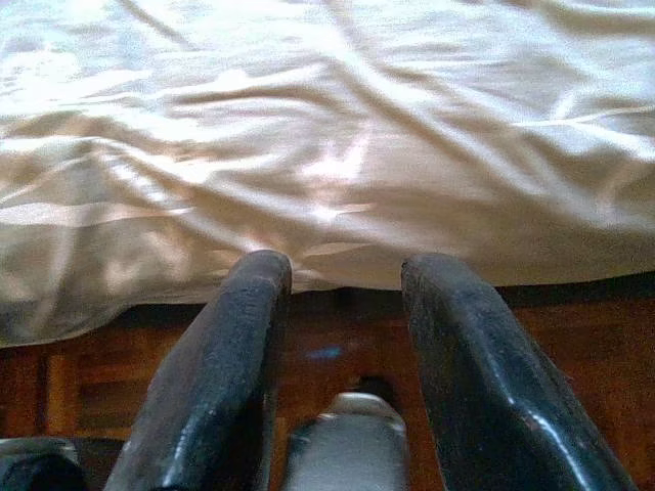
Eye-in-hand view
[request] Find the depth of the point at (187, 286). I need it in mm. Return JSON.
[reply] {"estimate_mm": 302}
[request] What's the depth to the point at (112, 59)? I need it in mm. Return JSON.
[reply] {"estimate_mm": 285}
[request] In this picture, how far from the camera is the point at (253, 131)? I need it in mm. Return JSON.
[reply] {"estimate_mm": 268}
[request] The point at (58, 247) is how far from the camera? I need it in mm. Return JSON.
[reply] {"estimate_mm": 285}
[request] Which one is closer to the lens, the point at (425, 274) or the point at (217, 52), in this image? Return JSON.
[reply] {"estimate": "point at (425, 274)"}
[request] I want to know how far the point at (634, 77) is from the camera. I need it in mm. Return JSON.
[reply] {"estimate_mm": 242}
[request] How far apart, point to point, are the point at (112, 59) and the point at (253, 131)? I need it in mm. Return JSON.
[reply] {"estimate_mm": 117}
